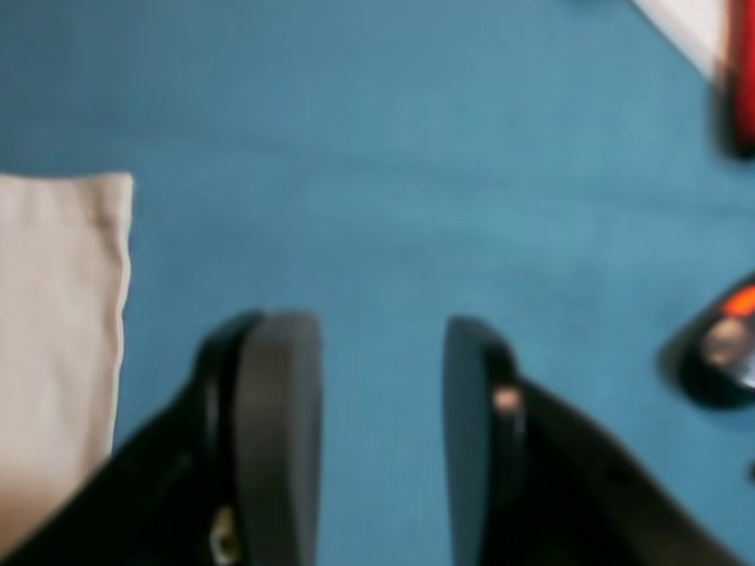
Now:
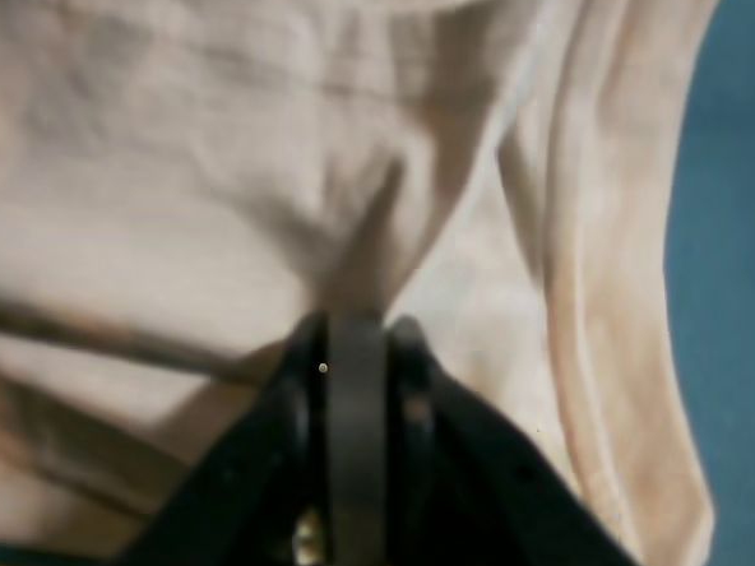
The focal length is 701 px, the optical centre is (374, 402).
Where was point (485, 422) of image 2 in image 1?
on the gripper
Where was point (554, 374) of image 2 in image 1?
out of view
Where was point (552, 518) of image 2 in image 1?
on the gripper
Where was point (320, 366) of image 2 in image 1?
on the gripper
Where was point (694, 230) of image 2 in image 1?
out of view
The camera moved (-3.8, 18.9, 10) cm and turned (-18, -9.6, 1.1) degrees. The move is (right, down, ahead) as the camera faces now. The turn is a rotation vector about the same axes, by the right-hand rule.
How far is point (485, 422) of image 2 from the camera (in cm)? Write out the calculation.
In image 1: it moves with the camera, so can't triangulate
Depth by eye ≈ 9.2 cm
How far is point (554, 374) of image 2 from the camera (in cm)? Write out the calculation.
In image 1: out of view, so can't triangulate
Depth by eye ≈ 16.6 cm
